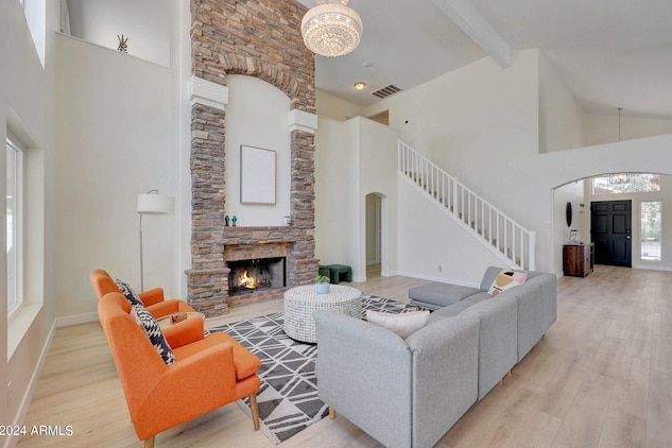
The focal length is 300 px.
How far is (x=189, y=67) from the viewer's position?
4.55m

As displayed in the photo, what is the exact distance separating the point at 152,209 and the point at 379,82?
22.0ft

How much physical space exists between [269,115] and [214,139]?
123 cm

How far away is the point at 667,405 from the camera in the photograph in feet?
7.15

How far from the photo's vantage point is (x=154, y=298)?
3429 millimetres

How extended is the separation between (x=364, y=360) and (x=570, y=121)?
30.5ft

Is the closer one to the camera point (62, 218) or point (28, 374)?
point (28, 374)

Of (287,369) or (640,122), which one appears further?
(640,122)

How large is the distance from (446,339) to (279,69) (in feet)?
17.3

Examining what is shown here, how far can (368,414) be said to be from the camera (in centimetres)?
168

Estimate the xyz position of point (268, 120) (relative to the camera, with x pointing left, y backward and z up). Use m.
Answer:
(1.23, -5.36, 1.87)

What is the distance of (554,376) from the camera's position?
8.52 feet

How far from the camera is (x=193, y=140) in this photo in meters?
4.48

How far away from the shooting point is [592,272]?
7707 mm

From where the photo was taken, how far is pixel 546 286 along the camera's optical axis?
3176mm

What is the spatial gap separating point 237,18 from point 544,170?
6.38 m

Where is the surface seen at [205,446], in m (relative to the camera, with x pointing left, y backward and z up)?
(0.80, -1.83, -1.37)

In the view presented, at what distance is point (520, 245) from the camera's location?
5.72 m

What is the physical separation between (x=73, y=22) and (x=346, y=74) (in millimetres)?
5786

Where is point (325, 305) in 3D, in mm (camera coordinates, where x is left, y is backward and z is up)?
(116, -3274, -895)

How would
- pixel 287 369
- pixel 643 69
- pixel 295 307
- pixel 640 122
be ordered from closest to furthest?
pixel 287 369, pixel 295 307, pixel 643 69, pixel 640 122

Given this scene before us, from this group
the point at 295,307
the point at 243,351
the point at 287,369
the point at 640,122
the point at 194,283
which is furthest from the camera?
the point at 640,122
